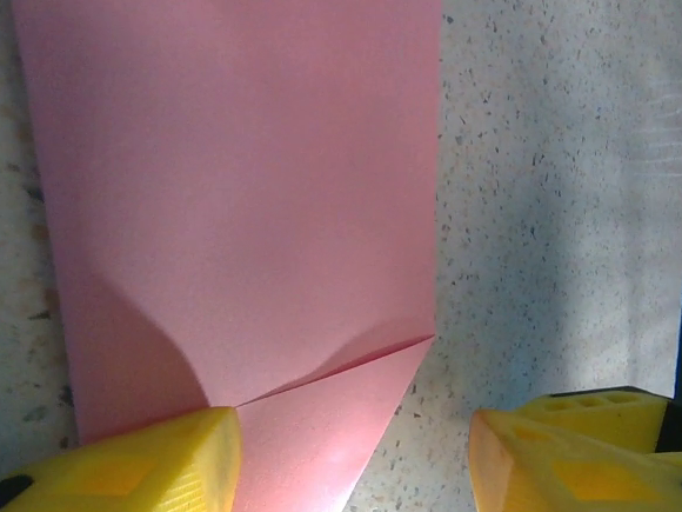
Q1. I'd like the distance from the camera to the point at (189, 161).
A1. 9.1 centimeters

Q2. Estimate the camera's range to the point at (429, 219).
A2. 15.2 centimeters

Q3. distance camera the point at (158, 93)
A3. 8.6 centimeters

